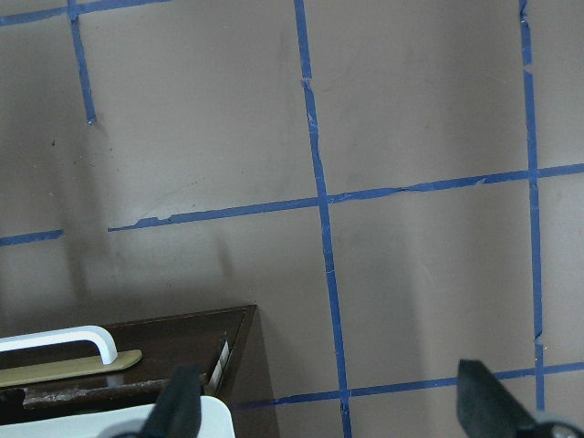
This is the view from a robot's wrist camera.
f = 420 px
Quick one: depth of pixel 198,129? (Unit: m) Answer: 0.47 m
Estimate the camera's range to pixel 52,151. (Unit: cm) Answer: 48 cm
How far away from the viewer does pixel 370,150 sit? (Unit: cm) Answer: 47 cm
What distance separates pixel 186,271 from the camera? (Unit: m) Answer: 0.50 m
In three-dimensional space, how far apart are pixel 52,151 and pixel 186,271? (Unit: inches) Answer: 8 in
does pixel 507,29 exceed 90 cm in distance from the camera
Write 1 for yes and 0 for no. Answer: 0
